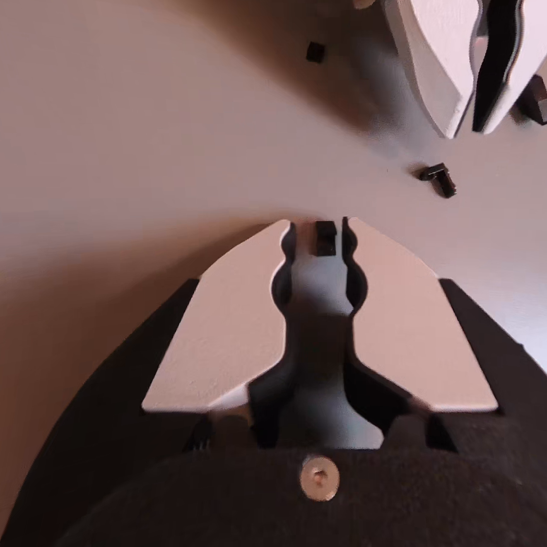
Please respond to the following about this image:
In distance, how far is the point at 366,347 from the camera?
7.4 centimetres

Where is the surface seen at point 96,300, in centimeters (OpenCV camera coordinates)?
(-7.0, 0.9, 14.9)

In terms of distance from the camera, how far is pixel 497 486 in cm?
4.7

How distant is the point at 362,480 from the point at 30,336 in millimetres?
144

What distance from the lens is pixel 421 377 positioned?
0.067 meters

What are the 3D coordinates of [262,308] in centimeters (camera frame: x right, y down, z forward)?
(-0.2, 0.8, 8.7)

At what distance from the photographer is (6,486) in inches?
5.64

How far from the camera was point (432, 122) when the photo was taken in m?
0.119

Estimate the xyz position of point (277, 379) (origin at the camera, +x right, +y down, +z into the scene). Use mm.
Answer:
(2, 22, 73)

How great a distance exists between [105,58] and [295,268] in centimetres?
13.1

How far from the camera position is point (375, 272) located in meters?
0.094

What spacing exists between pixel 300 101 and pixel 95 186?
9.9 cm

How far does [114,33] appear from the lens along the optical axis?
0.159 metres

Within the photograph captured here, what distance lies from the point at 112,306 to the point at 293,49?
0.476 feet

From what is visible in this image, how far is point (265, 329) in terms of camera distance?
8.2cm

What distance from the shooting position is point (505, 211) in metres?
0.147
